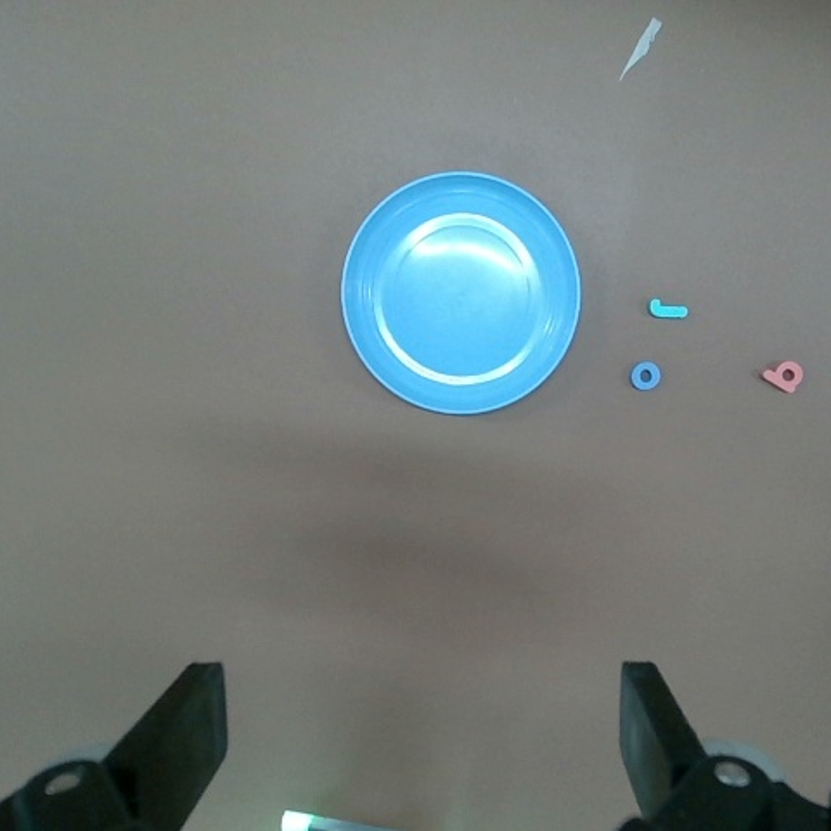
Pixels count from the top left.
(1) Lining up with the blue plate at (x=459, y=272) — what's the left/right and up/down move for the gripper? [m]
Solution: 0.003m right, then 0.153m up.
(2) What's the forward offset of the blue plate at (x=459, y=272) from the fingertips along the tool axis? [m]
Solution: 0.419m.
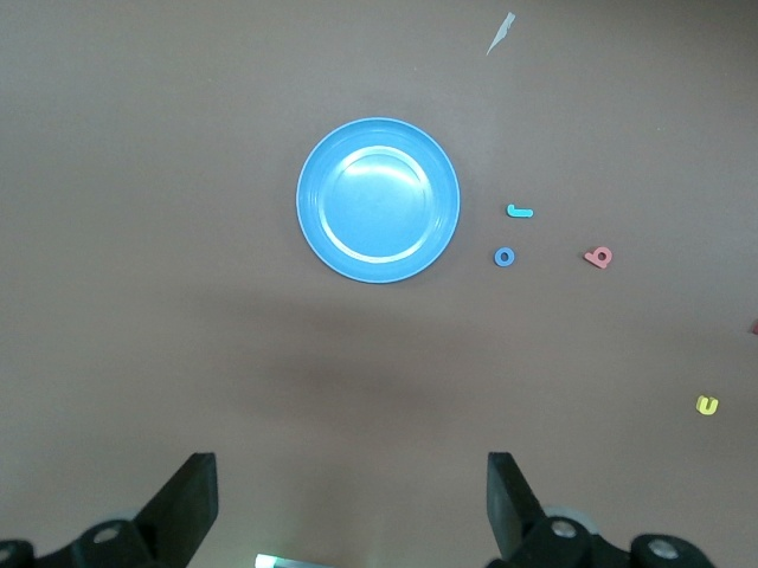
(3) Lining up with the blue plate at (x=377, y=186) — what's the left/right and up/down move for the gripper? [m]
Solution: 0.003m right, then 0.153m up.
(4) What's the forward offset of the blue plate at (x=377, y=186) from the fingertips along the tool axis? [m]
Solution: 0.419m.
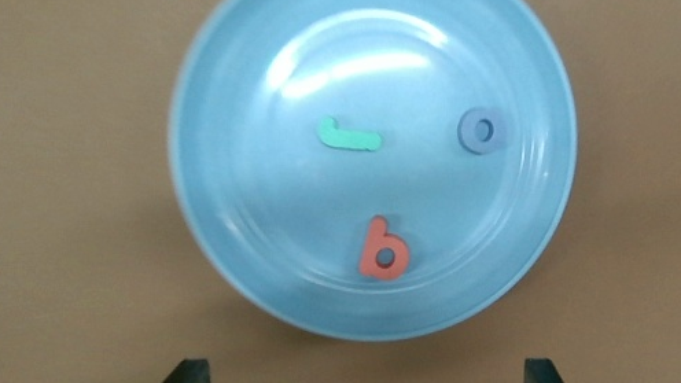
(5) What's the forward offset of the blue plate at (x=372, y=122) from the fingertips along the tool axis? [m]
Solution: 0.119m.
